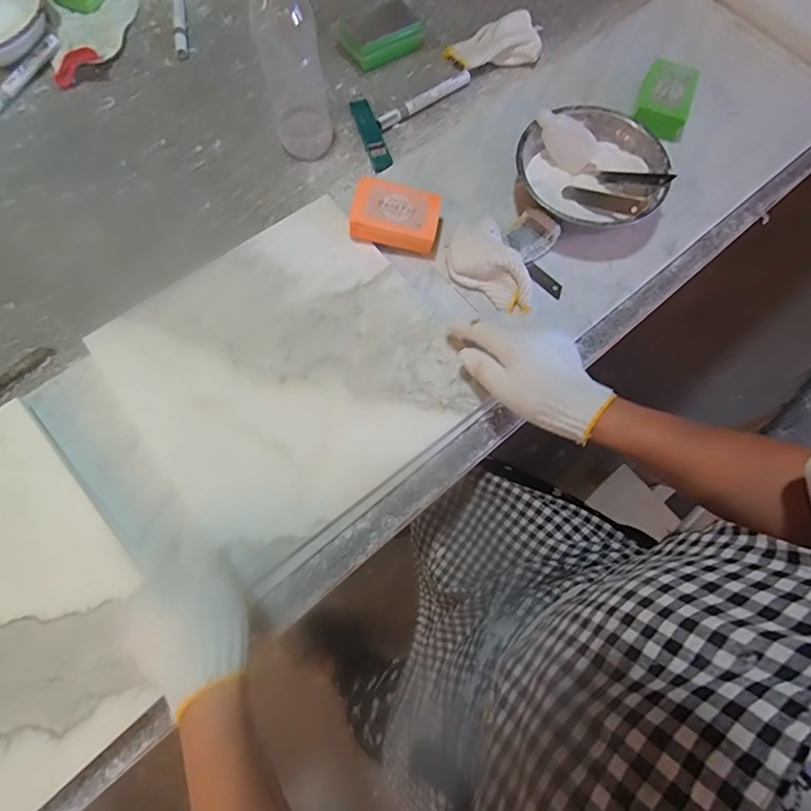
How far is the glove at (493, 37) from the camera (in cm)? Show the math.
Edges: (444, 57), (530, 14)
Physical size ≈ 12.9 cm
Apparent size = √((530 - 444)² + (57 - 14)²) = 96 px
Focal length ≈ 470 px
Depth = focal length · physical size / apparent size = 470 · 12.9 / 96 = 63.2 cm
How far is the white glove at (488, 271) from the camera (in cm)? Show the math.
Edges: (460, 225), (527, 312)
Physical size ≈ 11.7 cm
Apparent size = √((527 - 460)² + (312 - 225)²) = 110 px
Depth = focal length · physical size / apparent size = 470 · 11.7 / 110 = 50.0 cm
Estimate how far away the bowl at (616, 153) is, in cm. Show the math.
Edges: (515, 164), (671, 164)
Physical size ≈ 17.6 cm
Apparent size = 671 - 515 = 156 px
Depth = focal length · physical size / apparent size = 470 · 17.6 / 156 = 53.0 cm
